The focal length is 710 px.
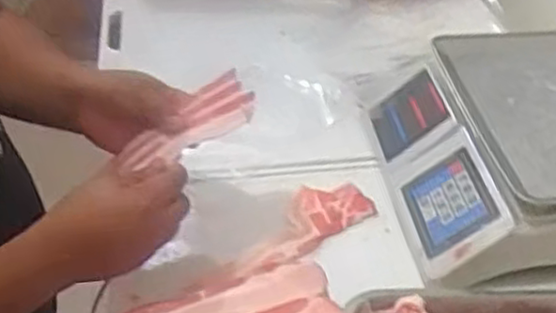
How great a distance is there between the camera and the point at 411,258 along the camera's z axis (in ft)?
2.57

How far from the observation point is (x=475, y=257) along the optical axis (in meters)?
0.72

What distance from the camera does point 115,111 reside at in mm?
756

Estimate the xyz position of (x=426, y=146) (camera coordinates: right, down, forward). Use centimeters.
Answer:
(18.1, -1.3, 84.8)

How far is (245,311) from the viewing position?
2.063 ft

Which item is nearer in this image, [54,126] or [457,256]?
[457,256]

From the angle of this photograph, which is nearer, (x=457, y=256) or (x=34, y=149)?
(x=457, y=256)

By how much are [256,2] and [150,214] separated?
0.76m

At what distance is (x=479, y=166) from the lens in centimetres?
78.3

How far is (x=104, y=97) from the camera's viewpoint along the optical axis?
0.76 meters

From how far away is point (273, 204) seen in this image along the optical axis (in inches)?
32.91

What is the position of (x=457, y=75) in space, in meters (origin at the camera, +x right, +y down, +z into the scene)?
(0.239, -0.107, 0.925)

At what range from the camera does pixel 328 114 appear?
38.31 inches

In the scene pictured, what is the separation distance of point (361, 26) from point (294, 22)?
0.400ft

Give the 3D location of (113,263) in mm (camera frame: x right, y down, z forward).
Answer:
(-145, 95, 638)

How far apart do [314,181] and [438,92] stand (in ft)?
0.63

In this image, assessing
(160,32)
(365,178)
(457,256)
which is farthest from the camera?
(160,32)

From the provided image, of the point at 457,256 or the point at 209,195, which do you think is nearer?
the point at 457,256

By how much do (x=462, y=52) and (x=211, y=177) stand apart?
14.65 inches

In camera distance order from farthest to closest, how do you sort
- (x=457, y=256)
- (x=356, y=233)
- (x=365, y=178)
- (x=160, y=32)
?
(x=160, y=32) > (x=365, y=178) > (x=356, y=233) > (x=457, y=256)

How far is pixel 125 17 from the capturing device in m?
1.35

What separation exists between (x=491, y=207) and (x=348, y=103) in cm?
30.2

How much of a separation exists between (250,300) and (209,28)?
80.5cm
